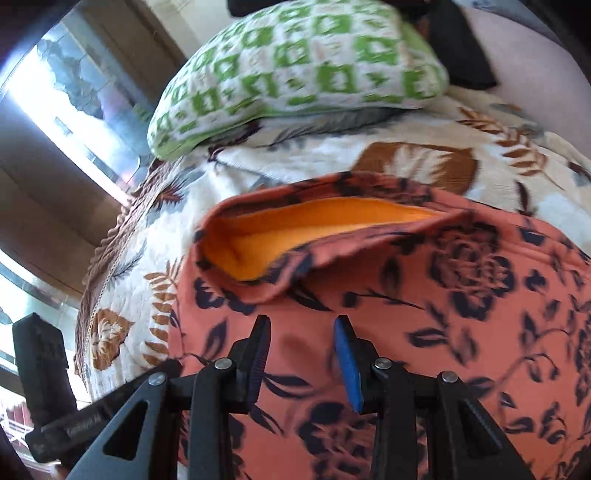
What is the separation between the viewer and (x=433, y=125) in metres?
0.221

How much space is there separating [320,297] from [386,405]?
8.2 centimetres

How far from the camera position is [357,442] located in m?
0.090

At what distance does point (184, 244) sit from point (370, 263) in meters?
0.233

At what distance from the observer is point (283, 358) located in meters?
0.117

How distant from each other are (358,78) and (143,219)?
414 millimetres

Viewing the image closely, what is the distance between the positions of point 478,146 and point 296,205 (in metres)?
0.245

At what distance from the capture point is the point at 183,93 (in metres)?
0.246

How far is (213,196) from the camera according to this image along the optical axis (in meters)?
0.285

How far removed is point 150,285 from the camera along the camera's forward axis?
257mm

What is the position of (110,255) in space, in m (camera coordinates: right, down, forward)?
(-0.384, -0.010, 0.341)

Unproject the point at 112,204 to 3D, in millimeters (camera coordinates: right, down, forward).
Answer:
(-678, -203, 595)

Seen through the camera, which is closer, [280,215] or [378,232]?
[378,232]

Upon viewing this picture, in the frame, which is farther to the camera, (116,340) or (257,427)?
(116,340)

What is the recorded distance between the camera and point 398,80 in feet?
0.559

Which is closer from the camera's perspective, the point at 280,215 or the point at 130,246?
the point at 280,215

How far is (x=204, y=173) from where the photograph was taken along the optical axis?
0.328 meters

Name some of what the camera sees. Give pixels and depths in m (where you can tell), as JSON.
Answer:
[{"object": "window", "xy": [56, 103]}, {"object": "garment", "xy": [461, 314], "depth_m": 0.103}]
